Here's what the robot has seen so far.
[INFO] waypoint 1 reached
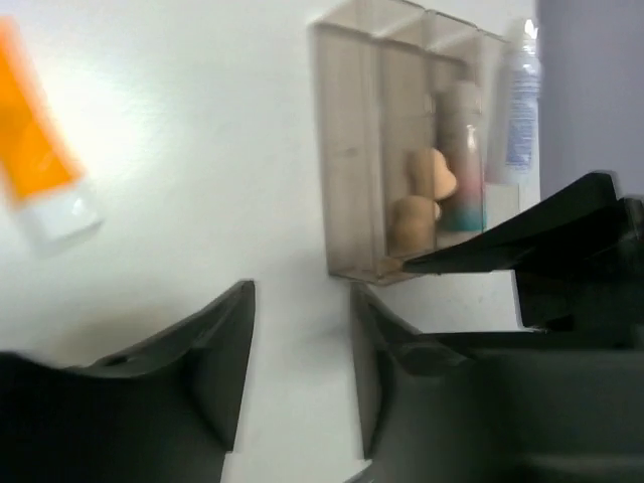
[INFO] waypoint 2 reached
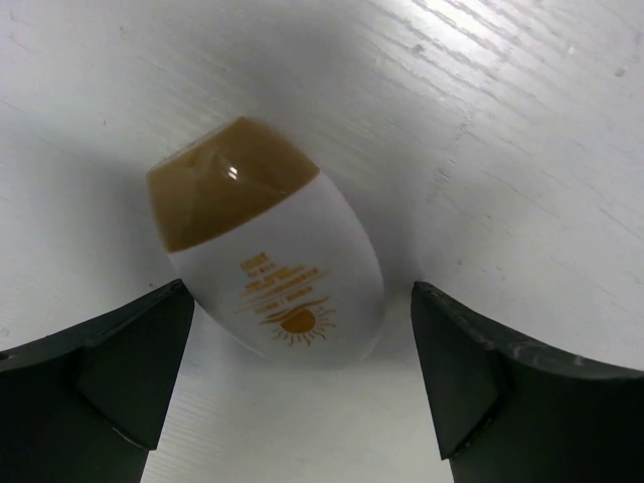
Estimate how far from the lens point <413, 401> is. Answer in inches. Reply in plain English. It's roughly 7.1 in from the lens.
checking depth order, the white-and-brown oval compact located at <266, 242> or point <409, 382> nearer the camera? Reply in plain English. The white-and-brown oval compact located at <266, 242> is nearer the lens.
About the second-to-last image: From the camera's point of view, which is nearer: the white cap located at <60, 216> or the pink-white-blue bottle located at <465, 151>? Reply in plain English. The white cap is nearer the lens.
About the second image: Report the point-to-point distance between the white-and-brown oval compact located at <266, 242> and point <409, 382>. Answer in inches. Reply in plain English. About 3.9 in apart.
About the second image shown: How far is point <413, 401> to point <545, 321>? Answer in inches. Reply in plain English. I get 2.7 in.
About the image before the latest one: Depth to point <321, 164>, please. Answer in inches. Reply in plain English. About 13.7 in from the camera.
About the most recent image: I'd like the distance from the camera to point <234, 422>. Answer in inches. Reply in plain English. Maybe 7.6 in.
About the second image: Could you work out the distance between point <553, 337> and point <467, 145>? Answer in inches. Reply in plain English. About 3.6 in apart.
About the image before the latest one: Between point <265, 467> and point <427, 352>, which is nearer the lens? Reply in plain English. point <427, 352>
